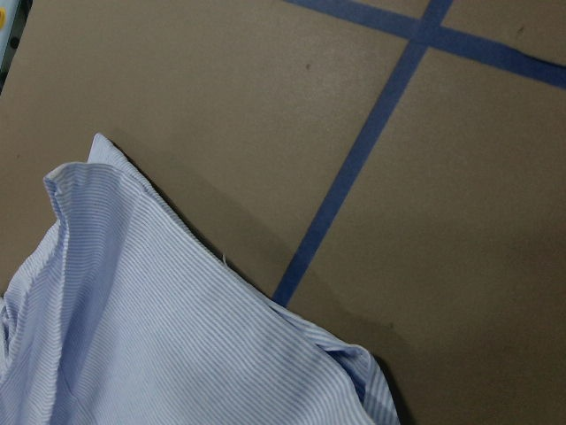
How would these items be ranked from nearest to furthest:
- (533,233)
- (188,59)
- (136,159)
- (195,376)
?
(533,233) → (195,376) → (188,59) → (136,159)

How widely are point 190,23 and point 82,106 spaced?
0.424ft

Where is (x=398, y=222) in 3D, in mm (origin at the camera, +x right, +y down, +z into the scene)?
(52, 5, 187)

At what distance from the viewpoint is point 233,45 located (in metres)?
0.256

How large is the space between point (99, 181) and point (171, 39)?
11.2cm

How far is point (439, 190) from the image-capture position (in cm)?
17.9

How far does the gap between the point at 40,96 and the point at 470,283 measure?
39.9cm

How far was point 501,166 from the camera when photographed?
0.546 feet

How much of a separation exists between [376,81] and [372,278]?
0.096m

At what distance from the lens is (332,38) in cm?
21.6

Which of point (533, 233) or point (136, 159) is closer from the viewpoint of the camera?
point (533, 233)

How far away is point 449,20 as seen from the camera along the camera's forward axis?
184mm

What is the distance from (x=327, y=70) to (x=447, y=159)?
8.1 centimetres

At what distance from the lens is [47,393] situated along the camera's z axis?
0.976 ft

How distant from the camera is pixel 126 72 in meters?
0.314

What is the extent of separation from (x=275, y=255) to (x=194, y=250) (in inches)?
1.99

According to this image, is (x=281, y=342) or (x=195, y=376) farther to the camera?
(x=195, y=376)

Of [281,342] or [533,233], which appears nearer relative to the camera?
[533,233]

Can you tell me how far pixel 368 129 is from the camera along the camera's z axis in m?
0.200

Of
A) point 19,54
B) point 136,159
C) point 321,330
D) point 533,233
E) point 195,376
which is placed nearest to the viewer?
point 533,233

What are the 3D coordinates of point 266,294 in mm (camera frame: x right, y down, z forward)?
(-10, 45, 223)

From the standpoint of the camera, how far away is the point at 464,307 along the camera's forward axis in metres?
0.169

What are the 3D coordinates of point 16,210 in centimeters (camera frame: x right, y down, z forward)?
(-25.6, -0.1, 38.9)
